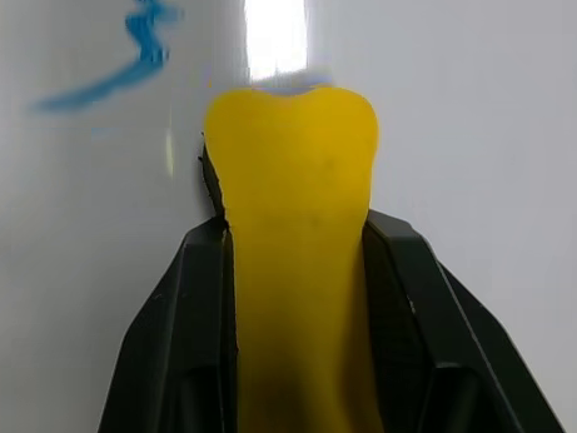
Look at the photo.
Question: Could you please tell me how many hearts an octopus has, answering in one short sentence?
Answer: An octopus has three hearts.

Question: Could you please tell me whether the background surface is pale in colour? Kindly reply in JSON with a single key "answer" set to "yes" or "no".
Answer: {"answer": "yes"}

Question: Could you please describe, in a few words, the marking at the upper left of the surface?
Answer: A wavy blue line

Question: So how far away from us is the spot seen at column 292, row 249 in this picture? A rough figure will do.
Answer: 9 centimetres.

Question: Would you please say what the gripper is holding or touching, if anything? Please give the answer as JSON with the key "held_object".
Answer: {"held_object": "a yellow object with a rounded, widened end"}

